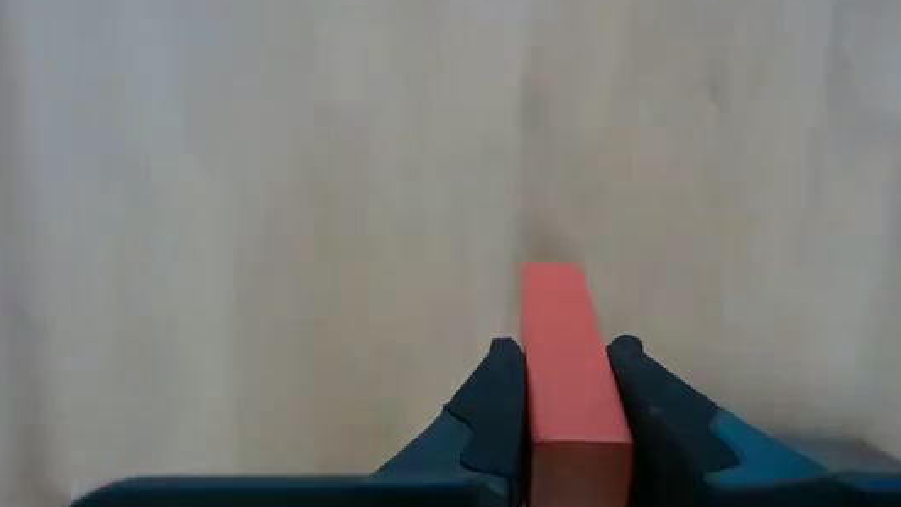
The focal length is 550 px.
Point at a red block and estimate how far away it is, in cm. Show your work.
Pixel: (580, 436)
Endpoints: (530, 419), (625, 416)
Apparent span = sqrt((625 - 530)^2 + (419 - 416)^2) = 95 px
Physical span: about 1.3 cm
Depth = focal length * physical span / apparent span = 550 * 1.3 / 95 = 7.5 cm
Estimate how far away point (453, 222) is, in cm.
26.3
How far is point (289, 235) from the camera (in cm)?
26.0
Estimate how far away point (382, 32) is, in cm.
24.7
